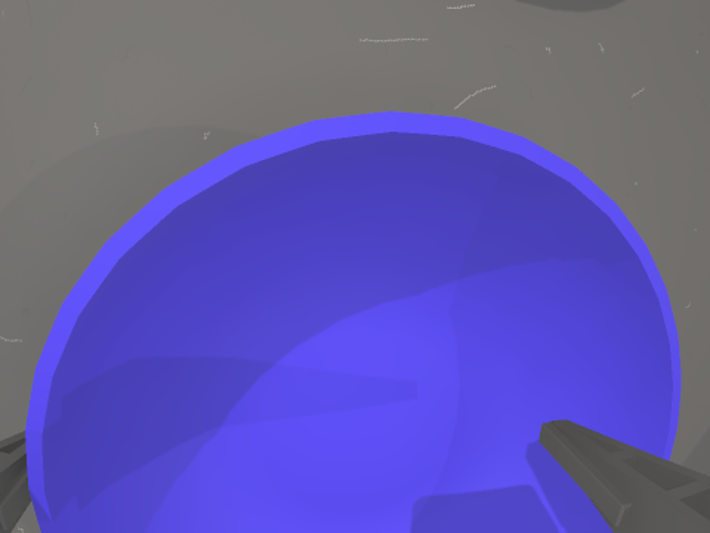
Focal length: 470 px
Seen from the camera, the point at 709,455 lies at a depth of 14.4 cm.
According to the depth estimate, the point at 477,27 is 10.8 cm from the camera.
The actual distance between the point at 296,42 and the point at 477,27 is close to 4.7 cm.
